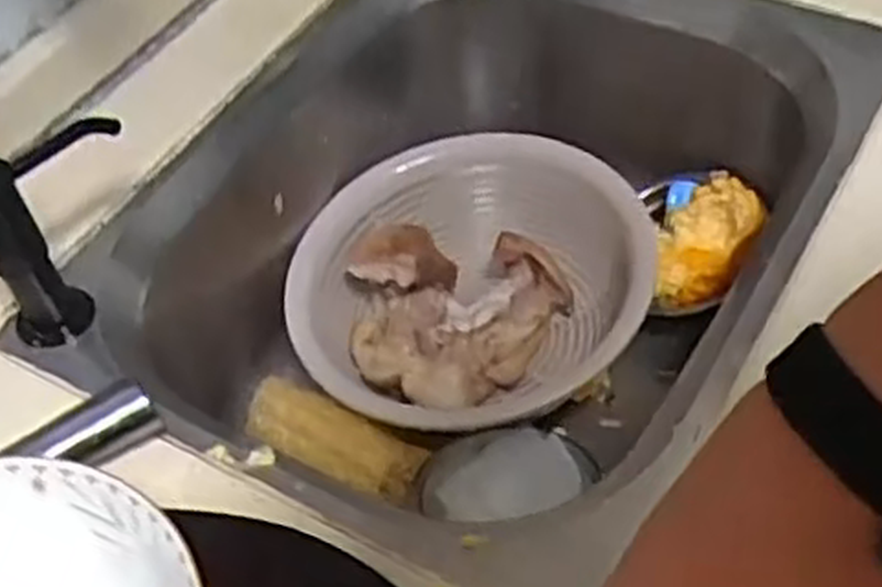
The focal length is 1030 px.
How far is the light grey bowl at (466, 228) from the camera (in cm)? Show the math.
Opposite edges: (286, 282), (655, 282)
Real size ~ 28.2 cm
Size in the image = 655 - 286 = 369 px
Distance from the camera = focal length * real size / size in the image = 1030 * 28.2 / 369 = 78.7 cm
